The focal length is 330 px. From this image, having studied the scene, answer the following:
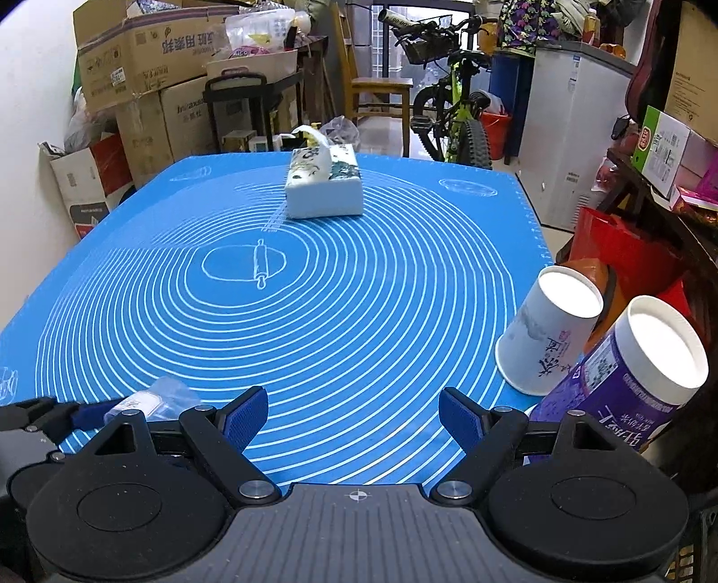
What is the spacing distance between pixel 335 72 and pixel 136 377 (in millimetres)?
1898

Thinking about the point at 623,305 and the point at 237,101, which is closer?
the point at 623,305

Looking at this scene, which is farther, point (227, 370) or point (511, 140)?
point (511, 140)

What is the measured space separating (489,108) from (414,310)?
1.907m

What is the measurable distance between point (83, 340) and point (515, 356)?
392 millimetres

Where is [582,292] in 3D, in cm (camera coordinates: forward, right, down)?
(18.6, 14.8, -1.5)

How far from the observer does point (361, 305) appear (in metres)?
0.286

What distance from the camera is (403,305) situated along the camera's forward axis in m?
0.285

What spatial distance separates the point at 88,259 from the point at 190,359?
0.291 m

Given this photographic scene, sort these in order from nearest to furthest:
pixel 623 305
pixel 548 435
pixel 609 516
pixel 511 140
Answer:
1. pixel 609 516
2. pixel 548 435
3. pixel 623 305
4. pixel 511 140

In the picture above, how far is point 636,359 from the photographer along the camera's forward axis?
99 mm

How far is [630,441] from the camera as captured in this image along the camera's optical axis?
10.8cm

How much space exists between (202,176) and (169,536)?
1.965ft

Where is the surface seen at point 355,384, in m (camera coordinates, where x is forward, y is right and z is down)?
(0.232, -0.002, 0.048)

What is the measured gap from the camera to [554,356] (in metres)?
0.194

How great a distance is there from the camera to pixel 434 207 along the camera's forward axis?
0.409 m

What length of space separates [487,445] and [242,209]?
423 mm

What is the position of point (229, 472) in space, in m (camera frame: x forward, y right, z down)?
(0.061, -0.027, 0.033)

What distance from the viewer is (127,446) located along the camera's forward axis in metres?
0.071

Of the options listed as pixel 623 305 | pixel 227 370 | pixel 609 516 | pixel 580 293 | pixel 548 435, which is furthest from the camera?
pixel 623 305

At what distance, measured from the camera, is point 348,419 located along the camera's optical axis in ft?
0.697

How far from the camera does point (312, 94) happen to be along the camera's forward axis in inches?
58.24
